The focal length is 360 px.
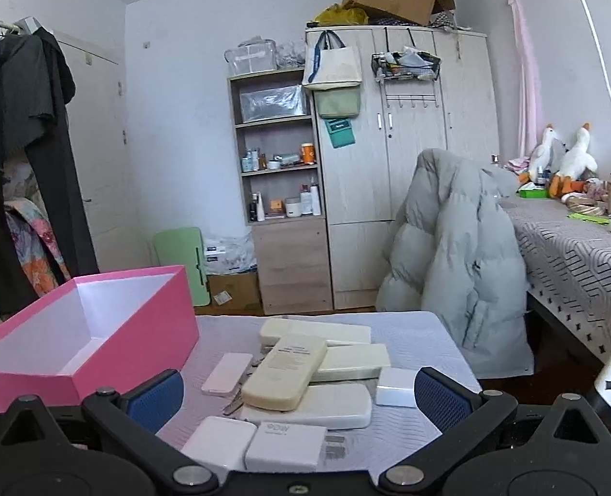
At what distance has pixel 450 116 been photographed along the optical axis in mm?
1948

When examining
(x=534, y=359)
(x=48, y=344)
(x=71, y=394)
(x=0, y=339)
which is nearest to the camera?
(x=71, y=394)

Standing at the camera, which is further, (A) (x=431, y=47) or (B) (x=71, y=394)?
(A) (x=431, y=47)

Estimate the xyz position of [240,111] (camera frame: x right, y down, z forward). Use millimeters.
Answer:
(-386, -842, 2063)

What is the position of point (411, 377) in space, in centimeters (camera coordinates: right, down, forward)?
(10.4, 12.4, 32.4)

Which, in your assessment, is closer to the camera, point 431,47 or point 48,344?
point 48,344

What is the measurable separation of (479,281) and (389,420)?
0.68 metres

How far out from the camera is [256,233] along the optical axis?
2.21m

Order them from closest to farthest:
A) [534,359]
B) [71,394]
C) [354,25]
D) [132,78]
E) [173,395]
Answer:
1. [173,395]
2. [71,394]
3. [534,359]
4. [354,25]
5. [132,78]

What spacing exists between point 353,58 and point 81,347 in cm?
190.6

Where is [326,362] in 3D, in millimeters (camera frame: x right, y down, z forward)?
(23, 122, 372)

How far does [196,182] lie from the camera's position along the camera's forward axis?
2.42 m

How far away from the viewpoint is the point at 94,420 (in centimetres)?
6.8

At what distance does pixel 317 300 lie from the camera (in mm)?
2274

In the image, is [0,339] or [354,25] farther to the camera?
[354,25]

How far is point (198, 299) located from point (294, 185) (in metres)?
1.10

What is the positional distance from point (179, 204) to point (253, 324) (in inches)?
85.22

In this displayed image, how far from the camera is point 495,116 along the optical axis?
1.93m

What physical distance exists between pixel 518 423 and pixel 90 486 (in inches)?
3.78

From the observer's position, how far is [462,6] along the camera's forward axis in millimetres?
1959

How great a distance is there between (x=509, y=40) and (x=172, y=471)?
2.34 m

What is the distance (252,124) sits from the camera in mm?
2045

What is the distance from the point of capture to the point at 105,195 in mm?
2017
